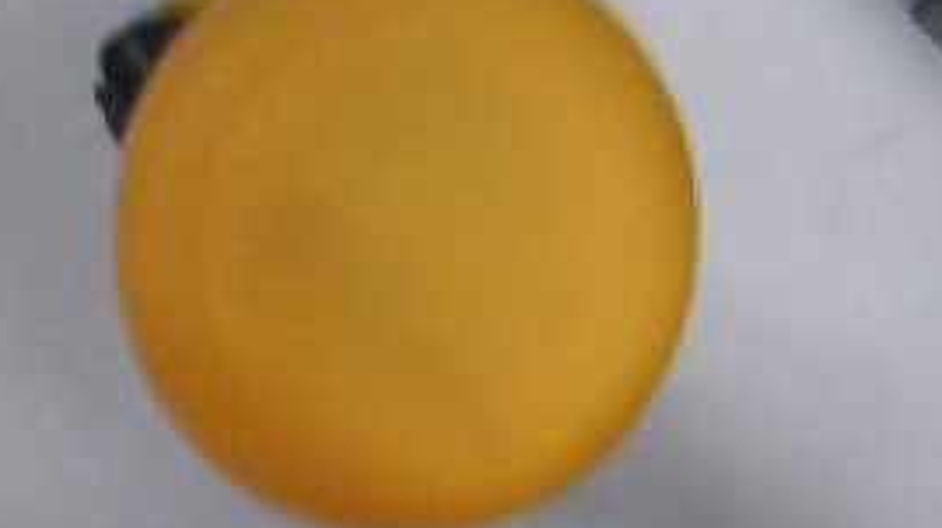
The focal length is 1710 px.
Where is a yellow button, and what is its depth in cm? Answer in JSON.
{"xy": [407, 180], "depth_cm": 10.9}
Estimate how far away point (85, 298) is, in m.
0.18
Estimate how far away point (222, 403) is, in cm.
11.1
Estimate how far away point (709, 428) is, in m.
0.20
